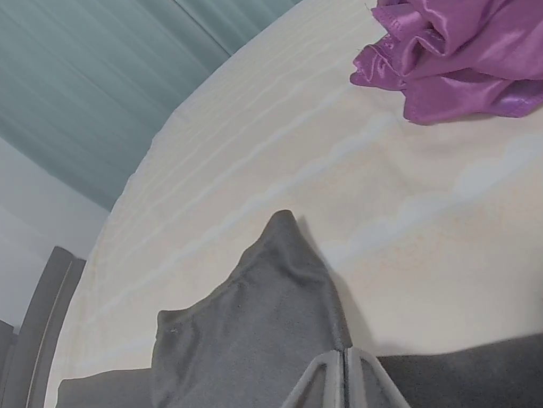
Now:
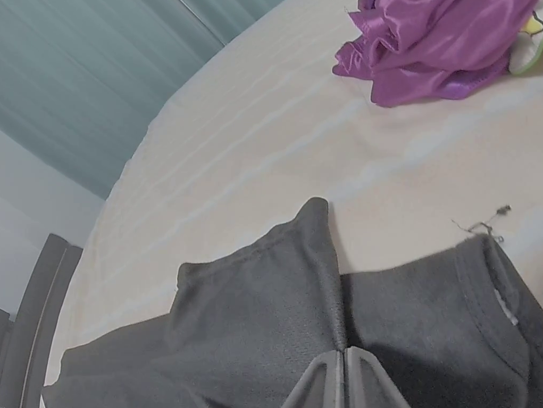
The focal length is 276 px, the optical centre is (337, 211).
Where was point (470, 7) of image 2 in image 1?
[536, 1]
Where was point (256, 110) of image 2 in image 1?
[261, 125]
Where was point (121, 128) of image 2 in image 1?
[126, 140]
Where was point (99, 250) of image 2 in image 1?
[98, 272]
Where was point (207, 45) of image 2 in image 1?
[213, 55]
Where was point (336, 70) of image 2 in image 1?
[354, 78]
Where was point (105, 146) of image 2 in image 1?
[110, 158]
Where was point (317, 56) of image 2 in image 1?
[331, 64]
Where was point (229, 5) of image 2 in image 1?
[233, 15]
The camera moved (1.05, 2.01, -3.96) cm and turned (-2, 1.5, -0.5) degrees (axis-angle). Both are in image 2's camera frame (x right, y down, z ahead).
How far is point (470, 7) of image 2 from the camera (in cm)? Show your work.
Same point in image 1: (536, 1)
Lens distortion: too large to triangulate
Depth ≈ 12.2 cm
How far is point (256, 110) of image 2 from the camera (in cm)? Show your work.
Same point in image 1: (261, 125)
Lens distortion: too large to triangulate
Depth ≈ 32.9 cm
